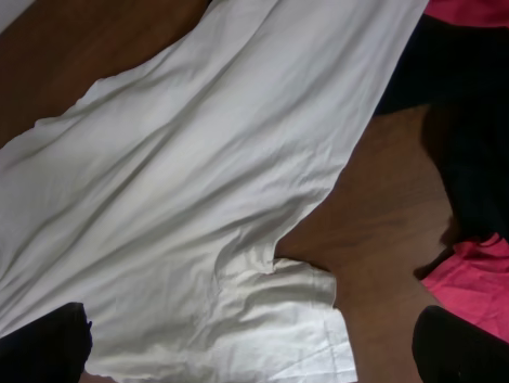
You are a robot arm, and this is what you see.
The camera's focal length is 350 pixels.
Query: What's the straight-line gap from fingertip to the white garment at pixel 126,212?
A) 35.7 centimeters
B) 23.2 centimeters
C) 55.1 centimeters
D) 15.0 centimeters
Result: A
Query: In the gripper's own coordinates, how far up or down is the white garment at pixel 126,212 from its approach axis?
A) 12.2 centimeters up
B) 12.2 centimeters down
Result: B
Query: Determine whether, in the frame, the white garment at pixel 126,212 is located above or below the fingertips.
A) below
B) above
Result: B
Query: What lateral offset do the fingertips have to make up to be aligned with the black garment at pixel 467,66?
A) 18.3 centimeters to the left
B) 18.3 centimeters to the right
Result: B
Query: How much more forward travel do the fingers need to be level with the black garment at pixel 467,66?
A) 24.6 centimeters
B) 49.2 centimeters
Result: A
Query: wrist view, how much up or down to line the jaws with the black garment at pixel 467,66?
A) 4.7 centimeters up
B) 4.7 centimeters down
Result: A
